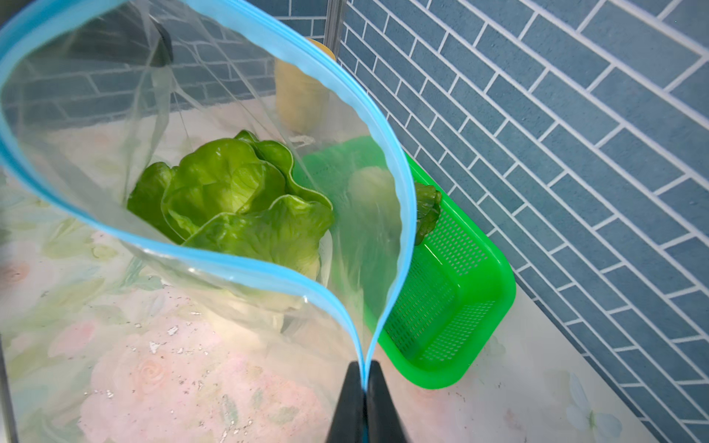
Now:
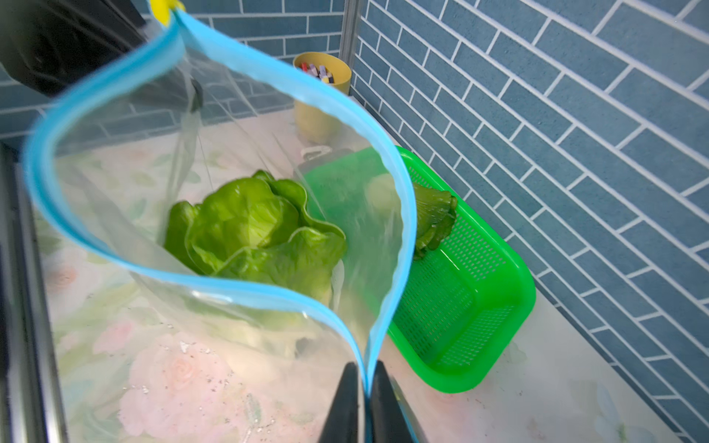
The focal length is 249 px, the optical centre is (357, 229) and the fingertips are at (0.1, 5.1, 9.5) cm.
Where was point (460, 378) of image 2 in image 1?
[441, 374]
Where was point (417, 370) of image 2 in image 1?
[399, 366]
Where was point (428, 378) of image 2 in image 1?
[410, 374]
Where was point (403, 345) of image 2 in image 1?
[385, 341]
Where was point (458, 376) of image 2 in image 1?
[439, 372]
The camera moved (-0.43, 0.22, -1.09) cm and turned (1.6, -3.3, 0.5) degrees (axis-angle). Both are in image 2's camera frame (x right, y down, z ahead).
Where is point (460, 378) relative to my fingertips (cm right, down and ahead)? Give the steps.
Match in image 1: (441, 374)
Lens distortion: small
Corrected for the turn = (441, 374) rotated by (-1.6, 3.3, -0.5) degrees = (460, 386)
Disparity in y = 386 - 378 = 8 px, too small to triangulate
Depth ≈ 30.3 cm
Right of the camera ≈ 12.5 cm
Down from the camera ≈ 16.9 cm
From the fingertips = (right, down, depth) - fingertips = (12.5, 16.9, 30.3) - (0.1, 5.1, 9.5) = (12.4, 11.8, 20.8) cm
Would the fingertips close on that exact spot? no
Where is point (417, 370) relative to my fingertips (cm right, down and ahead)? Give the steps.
Match in image 1: (399, 366)
Lens distortion: small
Corrected for the turn = (399, 366) rotated by (-1.6, 3.3, -0.5) degrees = (416, 376)
Disparity in y = 376 - 370 = 6 px, too small to triangulate
Depth ≈ 30.8 cm
Right of the camera ≈ 7.4 cm
Down from the camera ≈ 16.2 cm
From the fingertips = (right, down, depth) - fingertips = (7.4, 16.2, 30.8) - (0.1, 5.1, 9.5) = (7.3, 11.1, 21.3) cm
Would the fingertips close on that exact spot? no
